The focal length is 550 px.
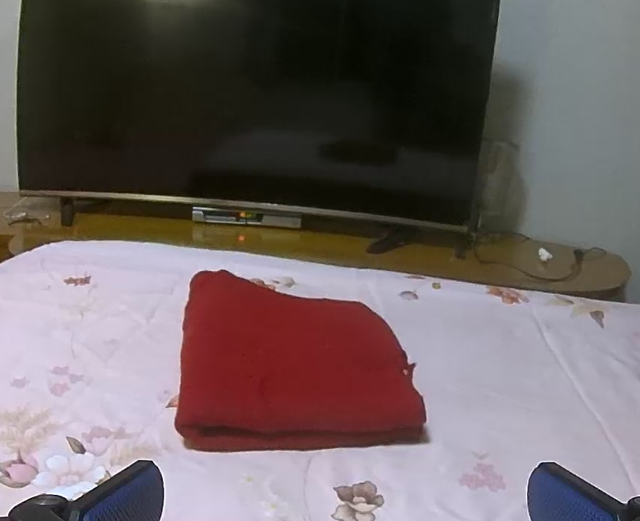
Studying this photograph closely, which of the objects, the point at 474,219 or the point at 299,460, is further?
the point at 474,219

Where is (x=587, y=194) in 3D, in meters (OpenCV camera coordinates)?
(0.791, -0.215, 1.515)

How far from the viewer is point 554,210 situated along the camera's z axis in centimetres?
154.7

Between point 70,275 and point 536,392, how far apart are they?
0.66 m

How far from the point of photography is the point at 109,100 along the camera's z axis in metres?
1.31

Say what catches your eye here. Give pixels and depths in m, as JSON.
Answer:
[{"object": "red garment", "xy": [291, 365], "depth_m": 0.571}, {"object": "pink floral bed sheet", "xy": [606, 383], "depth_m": 0.626}, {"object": "large black TV", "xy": [258, 75], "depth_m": 1.273}, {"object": "low wooden stand", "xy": [534, 264], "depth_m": 1.335}]

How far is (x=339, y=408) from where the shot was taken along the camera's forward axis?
508 millimetres

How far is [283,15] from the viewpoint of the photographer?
122.2 cm

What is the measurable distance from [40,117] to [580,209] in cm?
156.5

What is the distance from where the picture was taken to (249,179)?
1352 mm

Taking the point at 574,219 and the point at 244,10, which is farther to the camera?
the point at 574,219

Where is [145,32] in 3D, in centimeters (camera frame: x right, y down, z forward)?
(-43.6, -57.6, 125.6)

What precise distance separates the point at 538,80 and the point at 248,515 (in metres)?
1.44

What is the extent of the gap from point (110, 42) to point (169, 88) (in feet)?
0.69

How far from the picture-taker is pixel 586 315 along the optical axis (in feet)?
2.72

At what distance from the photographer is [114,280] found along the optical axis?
0.76 meters

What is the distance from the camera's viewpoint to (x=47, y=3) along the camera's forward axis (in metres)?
1.24

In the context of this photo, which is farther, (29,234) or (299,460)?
(29,234)
